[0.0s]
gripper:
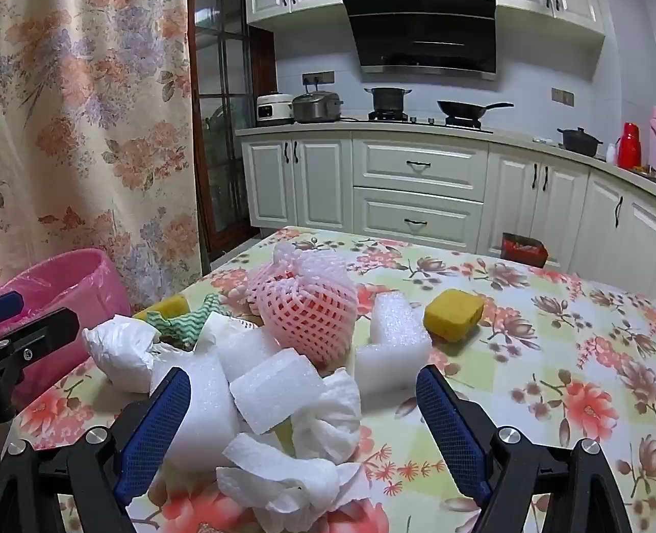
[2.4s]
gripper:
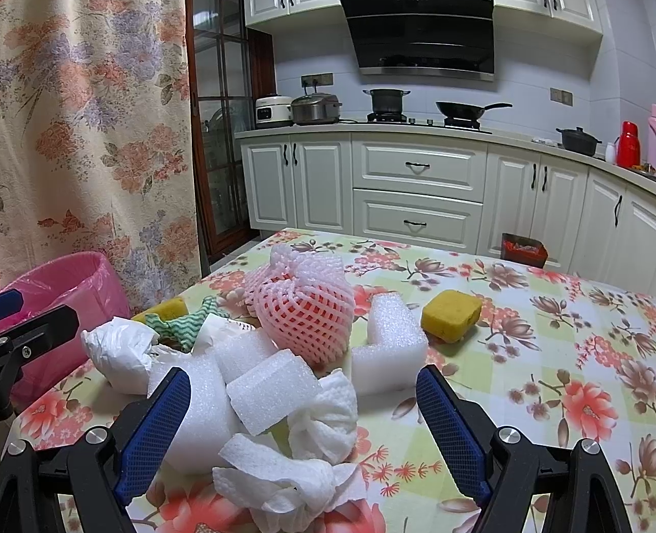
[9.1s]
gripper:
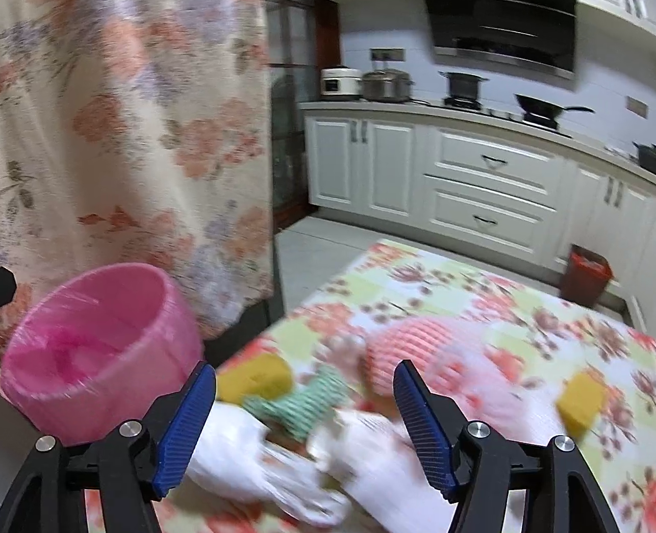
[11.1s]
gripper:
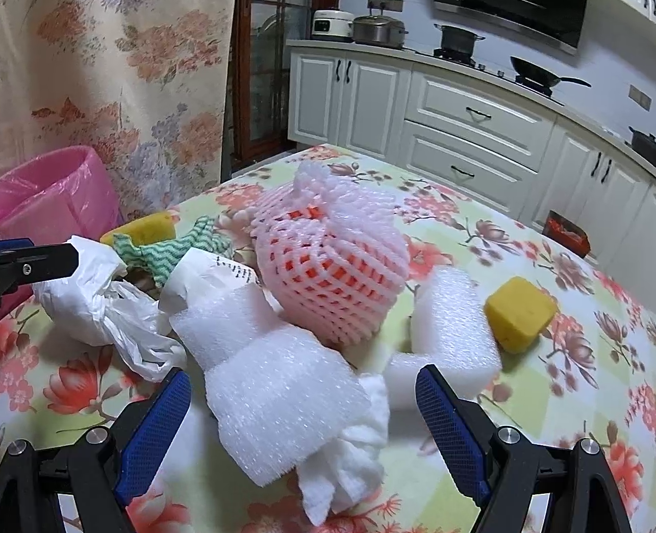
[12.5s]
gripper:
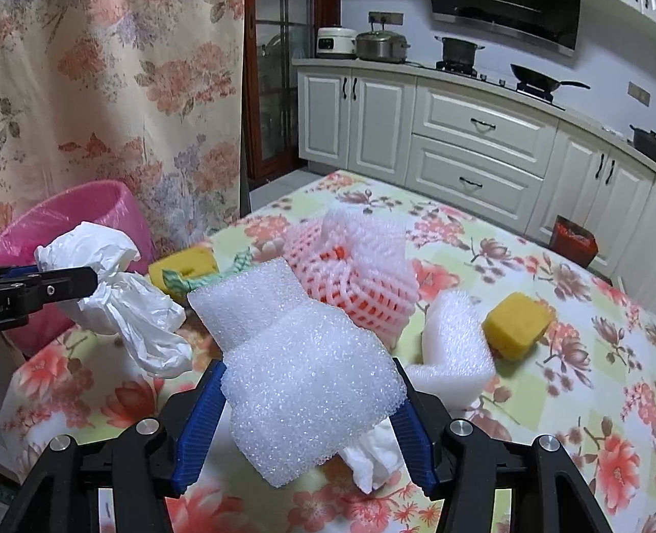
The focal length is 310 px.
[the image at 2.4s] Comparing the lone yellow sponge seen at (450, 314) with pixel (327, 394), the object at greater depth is the lone yellow sponge seen at (450, 314).
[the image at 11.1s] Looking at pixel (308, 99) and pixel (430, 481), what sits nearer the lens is pixel (430, 481).
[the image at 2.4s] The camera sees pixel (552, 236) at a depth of 1.38 m.
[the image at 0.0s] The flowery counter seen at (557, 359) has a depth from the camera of 0.27 m.
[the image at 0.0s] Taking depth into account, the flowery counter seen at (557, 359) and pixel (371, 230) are 1.60 m apart.
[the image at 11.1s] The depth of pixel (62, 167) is 0.32 m.
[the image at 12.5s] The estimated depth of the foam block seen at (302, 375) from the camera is 0.09 m.
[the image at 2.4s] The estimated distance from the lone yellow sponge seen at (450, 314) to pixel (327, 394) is 0.16 m.
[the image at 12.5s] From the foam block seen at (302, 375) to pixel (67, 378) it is 0.27 m.
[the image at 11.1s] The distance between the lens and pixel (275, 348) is 0.13 m.
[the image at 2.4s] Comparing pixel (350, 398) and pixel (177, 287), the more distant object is pixel (177, 287).
